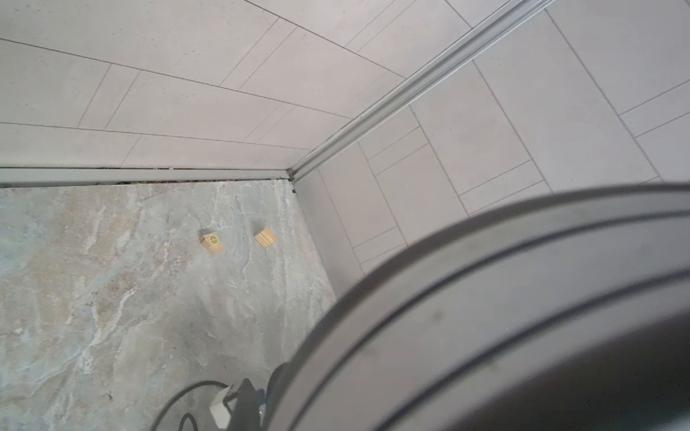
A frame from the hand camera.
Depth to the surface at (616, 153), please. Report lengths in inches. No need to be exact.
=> About 27 inches.
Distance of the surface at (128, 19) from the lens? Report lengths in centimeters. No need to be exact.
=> 34 centimeters from the camera.
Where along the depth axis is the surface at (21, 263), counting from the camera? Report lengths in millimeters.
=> About 381 millimeters.
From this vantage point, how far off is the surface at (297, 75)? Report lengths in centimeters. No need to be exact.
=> The camera is 58 centimeters from the surface at (297, 75).
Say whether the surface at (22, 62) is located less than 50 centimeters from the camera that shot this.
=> Yes.
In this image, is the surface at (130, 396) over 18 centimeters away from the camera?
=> Yes.
